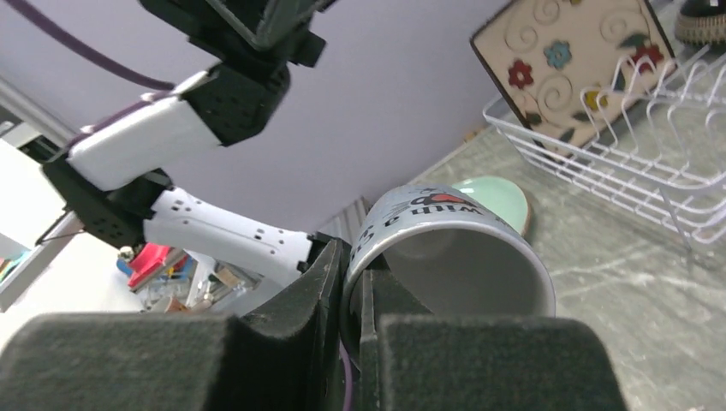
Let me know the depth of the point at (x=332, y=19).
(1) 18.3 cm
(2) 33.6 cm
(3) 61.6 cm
3
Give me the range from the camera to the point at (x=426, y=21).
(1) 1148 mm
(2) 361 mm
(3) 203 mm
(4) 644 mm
4
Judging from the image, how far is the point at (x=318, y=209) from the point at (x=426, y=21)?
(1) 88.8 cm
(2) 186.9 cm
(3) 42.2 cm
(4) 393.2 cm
3
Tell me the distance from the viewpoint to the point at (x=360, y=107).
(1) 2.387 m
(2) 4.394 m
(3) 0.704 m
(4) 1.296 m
3
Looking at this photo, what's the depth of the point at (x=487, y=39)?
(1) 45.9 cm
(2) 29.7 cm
1
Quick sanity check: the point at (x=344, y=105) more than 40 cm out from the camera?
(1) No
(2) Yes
2
